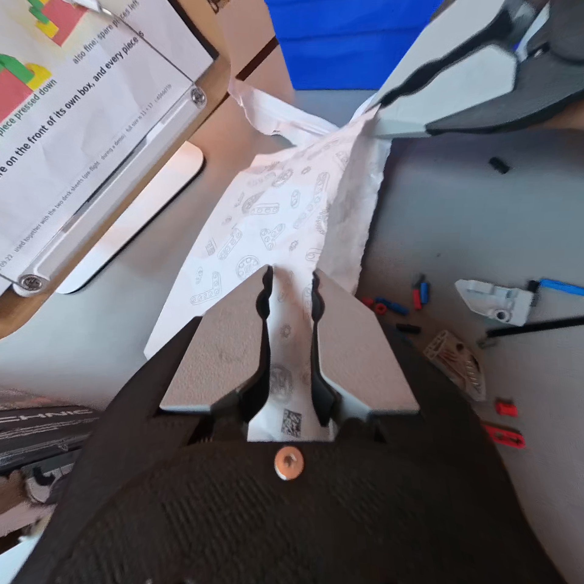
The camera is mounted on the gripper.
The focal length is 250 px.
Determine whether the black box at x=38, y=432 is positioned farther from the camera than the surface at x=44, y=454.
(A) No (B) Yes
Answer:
B
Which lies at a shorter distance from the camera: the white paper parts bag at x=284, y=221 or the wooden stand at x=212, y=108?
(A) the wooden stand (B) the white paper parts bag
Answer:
B
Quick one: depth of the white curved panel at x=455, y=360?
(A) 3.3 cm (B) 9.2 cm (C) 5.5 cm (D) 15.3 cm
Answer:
D
